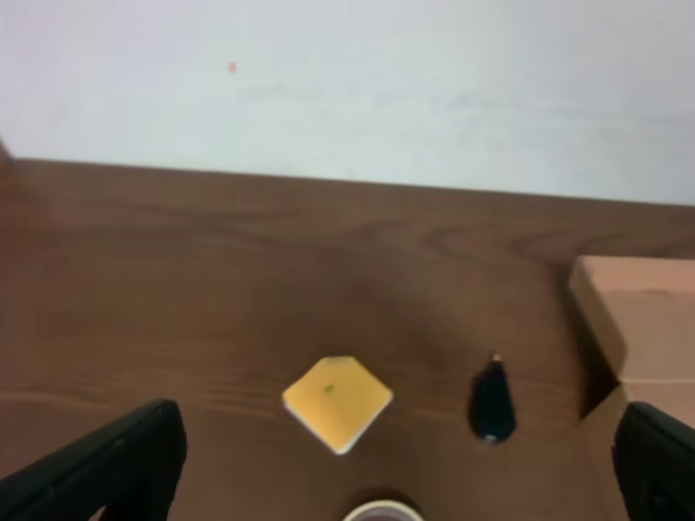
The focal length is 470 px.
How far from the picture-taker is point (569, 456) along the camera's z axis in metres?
0.445

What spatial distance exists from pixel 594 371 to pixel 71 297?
604mm

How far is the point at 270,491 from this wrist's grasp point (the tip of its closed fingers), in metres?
0.394

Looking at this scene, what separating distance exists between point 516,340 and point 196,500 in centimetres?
36.3

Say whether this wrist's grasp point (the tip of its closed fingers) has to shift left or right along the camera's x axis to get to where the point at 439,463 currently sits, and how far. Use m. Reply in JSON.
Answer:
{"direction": "right", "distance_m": 0.080}

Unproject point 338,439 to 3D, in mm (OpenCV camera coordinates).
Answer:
(-8, 170, 450)

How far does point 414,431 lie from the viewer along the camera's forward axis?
466mm

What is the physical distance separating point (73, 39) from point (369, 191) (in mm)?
397

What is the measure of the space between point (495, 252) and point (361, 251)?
0.178 m

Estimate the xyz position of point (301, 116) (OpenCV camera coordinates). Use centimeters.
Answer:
(-5.7, -18.6, 61.6)

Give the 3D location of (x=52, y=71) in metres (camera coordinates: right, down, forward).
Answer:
(-0.358, -0.231, 0.611)

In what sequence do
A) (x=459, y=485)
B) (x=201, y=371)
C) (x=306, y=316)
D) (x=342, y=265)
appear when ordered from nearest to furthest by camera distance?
(x=459, y=485) < (x=201, y=371) < (x=306, y=316) < (x=342, y=265)

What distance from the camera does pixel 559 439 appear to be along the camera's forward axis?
456mm

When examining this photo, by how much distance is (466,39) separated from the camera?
0.511 m

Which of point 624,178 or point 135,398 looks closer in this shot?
point 135,398

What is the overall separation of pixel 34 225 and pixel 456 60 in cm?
57.2

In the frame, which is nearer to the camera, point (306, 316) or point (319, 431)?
point (319, 431)

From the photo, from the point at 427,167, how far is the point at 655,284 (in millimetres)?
326

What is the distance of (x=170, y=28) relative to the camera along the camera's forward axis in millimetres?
546

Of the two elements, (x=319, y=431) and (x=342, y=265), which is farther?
(x=342, y=265)

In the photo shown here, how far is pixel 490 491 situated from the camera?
430mm

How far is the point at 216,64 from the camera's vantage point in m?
0.575

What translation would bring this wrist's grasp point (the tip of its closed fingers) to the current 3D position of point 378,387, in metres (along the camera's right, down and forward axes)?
(0.024, 0.096, 0.386)

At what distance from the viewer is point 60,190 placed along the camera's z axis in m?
0.687

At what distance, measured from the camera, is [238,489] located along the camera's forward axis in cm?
44.0

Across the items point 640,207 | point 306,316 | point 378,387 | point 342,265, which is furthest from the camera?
point 640,207

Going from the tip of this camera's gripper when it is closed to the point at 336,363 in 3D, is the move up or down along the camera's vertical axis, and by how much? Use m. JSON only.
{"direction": "down", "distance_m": 0.075}
